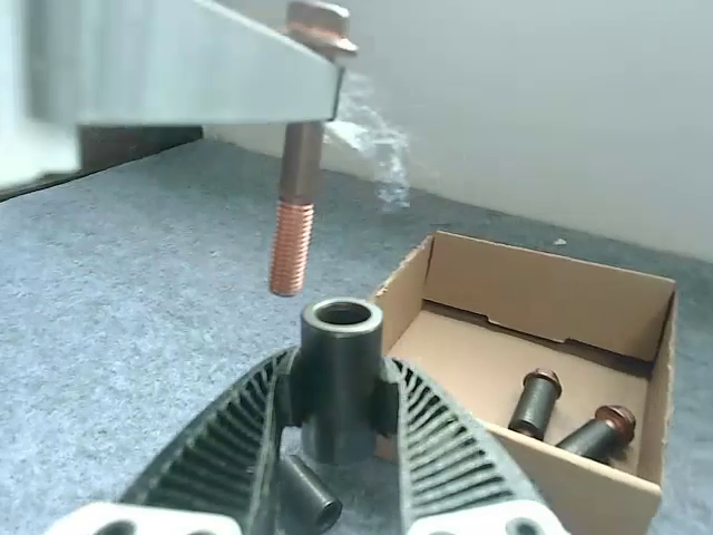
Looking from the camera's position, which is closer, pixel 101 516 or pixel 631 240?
pixel 101 516

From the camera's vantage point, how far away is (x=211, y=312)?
375mm

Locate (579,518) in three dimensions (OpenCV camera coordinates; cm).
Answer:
(8.6, 10.2, 20.5)

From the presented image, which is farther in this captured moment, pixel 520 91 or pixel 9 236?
pixel 9 236

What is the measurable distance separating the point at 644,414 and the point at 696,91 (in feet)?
0.811

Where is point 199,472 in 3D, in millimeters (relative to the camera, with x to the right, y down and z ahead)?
(-28, 33, 83)

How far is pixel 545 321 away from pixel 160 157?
57.5cm

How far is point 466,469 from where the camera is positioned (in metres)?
0.085

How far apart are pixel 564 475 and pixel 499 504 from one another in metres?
0.142

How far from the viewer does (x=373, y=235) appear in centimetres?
47.1

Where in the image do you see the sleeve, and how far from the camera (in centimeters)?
(340, 380), 10.8 centimeters

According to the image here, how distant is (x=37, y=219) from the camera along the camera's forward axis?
53.5 cm

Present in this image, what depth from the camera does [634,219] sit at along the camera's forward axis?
43.6cm

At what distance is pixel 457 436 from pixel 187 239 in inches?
17.23

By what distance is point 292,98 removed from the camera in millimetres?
105

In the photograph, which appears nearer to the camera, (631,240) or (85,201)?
(631,240)

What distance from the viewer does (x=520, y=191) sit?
489 mm

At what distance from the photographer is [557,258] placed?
31.6cm
